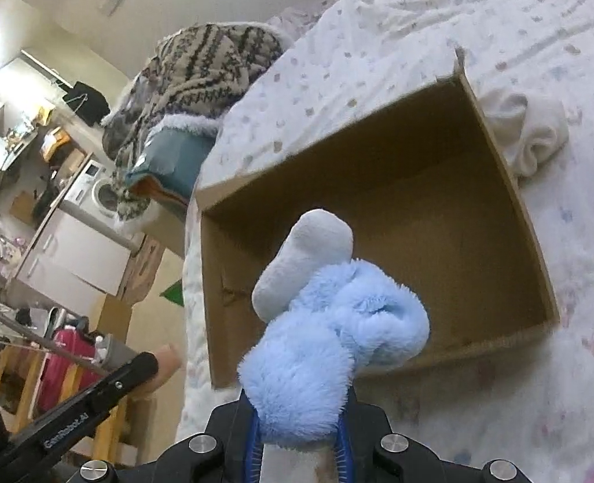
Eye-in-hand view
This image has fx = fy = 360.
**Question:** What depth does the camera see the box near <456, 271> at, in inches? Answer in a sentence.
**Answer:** The camera's distance to the box near <456, 271> comes out to 11.2 in.

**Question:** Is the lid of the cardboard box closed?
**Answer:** No, the box is open.

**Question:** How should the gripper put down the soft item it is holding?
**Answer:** Lower it gently, then open the jaws.

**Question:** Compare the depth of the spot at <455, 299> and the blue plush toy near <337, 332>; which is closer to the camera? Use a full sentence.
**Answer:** Between the spot at <455, 299> and the blue plush toy near <337, 332>, the one that comes first in depth is the blue plush toy near <337, 332>.

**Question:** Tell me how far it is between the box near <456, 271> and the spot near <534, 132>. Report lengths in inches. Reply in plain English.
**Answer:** Straight-line distance, the box near <456, 271> to the spot near <534, 132>: 6.0 in.

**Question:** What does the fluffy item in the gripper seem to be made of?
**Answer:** It seems to be made of soft, plush fabric.

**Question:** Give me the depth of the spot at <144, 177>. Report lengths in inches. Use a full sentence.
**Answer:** In camera coordinates, the spot at <144, 177> has a depth of 25.0 in.

